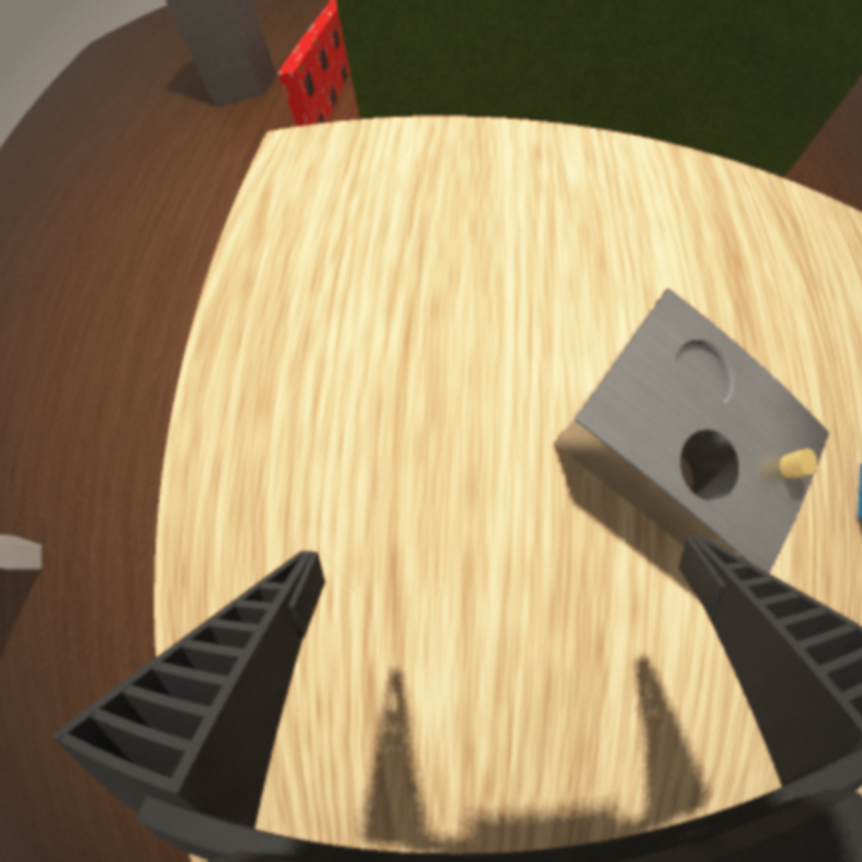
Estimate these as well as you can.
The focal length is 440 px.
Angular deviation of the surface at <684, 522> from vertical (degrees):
0 deg
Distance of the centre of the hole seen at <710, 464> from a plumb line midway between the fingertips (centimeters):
9.3 cm
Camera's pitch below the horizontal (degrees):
75 deg
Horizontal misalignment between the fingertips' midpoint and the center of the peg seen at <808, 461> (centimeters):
13.5 cm
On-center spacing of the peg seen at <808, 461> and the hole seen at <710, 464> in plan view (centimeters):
4.4 cm
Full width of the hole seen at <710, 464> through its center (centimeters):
3.0 cm
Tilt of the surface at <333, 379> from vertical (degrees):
90 deg
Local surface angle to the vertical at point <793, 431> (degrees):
90 deg
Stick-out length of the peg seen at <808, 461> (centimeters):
1.4 cm
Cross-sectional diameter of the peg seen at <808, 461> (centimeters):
1.1 cm
